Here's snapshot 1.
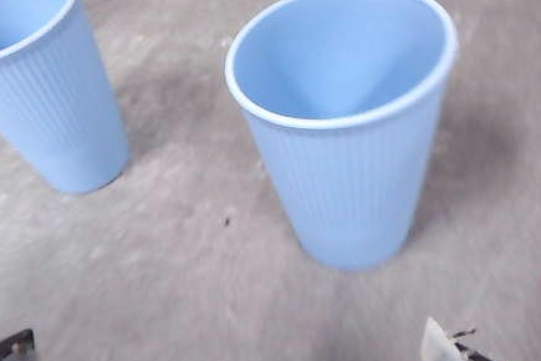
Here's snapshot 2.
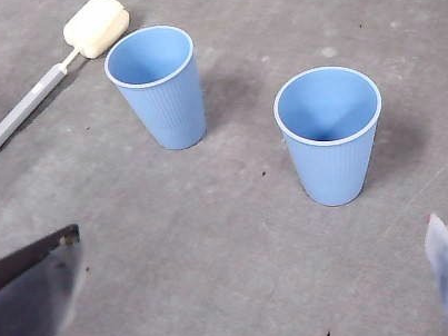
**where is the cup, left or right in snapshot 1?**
left

